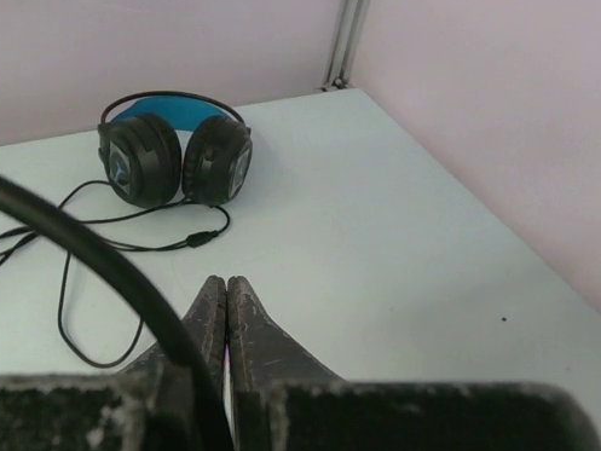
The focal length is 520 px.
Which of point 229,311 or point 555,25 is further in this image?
point 555,25

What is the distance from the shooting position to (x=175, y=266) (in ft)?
1.73

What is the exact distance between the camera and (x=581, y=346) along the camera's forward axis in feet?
1.81

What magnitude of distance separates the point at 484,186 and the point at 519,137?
3.24 inches

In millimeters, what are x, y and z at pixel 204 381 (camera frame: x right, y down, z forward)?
(-14, 23, 77)

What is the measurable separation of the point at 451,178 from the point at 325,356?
34.0 centimetres

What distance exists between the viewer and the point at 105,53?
0.68 m

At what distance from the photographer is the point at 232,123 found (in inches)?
22.02

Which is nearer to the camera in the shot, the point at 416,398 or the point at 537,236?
the point at 416,398

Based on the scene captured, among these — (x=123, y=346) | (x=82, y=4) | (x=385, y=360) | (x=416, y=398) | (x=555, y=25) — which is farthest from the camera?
(x=82, y=4)

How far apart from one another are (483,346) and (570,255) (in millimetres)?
166

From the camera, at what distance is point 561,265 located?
622 mm

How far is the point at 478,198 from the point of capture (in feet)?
2.28

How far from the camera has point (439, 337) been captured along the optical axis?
526mm

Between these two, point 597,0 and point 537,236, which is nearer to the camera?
point 597,0

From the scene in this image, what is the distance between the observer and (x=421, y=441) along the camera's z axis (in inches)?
1.30

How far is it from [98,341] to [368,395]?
46.3 cm

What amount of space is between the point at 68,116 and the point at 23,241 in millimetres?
274

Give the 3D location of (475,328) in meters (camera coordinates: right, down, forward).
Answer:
(0.170, 0.102, 0.542)

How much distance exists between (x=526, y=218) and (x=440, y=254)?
0.12 m

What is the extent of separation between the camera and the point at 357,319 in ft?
1.72

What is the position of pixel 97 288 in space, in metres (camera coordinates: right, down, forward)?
(-0.199, 0.062, 0.488)

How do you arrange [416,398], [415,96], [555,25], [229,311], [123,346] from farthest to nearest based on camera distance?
[415,96] → [555,25] → [123,346] → [229,311] → [416,398]
